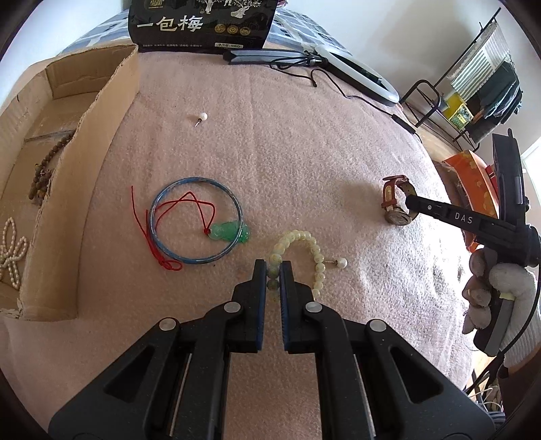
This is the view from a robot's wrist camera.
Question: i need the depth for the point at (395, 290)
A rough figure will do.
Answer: Approx. 177 millimeters

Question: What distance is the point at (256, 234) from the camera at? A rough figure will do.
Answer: Approx. 157 millimeters

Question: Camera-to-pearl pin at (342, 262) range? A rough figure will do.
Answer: Approx. 165 millimeters

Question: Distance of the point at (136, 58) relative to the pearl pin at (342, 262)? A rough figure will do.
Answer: Approx. 281 millimeters

